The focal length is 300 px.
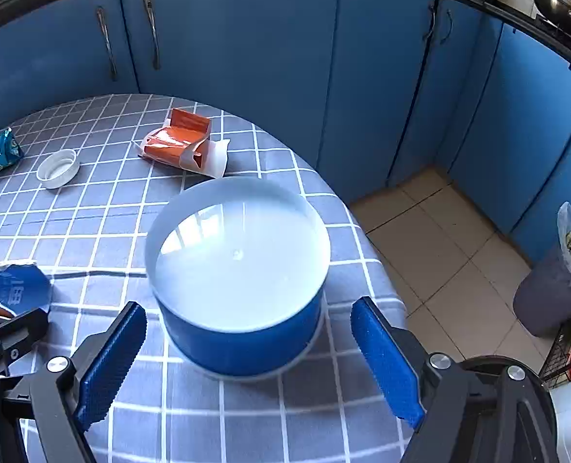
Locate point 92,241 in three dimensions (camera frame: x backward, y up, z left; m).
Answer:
(-0.158, -0.007, 0.119)

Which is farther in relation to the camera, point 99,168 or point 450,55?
point 450,55

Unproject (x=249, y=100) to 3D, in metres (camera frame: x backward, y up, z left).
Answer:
(-0.481, 0.227, 0.059)

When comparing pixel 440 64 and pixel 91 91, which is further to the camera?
pixel 440 64

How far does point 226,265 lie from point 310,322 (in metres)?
0.041

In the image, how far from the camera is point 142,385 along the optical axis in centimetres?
11.3

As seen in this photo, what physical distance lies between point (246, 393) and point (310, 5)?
0.534 m

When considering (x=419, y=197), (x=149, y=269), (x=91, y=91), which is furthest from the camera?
(x=419, y=197)

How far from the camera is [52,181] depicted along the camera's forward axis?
0.580ft

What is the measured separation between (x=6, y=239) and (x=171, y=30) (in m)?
0.335

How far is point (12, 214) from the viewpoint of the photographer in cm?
16.3

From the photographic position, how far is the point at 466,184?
1059mm

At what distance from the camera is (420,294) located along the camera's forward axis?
82.1cm

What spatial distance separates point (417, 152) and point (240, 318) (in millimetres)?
1074

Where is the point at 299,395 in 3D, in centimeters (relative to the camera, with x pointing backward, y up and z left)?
(-11.9, -7.3, -0.8)

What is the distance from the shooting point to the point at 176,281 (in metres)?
0.096

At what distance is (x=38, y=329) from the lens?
0.110m

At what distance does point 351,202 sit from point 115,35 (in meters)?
0.842

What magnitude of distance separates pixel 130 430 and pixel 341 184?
0.829 meters

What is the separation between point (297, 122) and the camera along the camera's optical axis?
23.05 inches

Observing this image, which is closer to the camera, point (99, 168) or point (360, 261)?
point (360, 261)

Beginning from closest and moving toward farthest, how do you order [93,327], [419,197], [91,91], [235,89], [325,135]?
[93,327], [91,91], [235,89], [325,135], [419,197]

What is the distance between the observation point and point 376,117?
0.718 meters
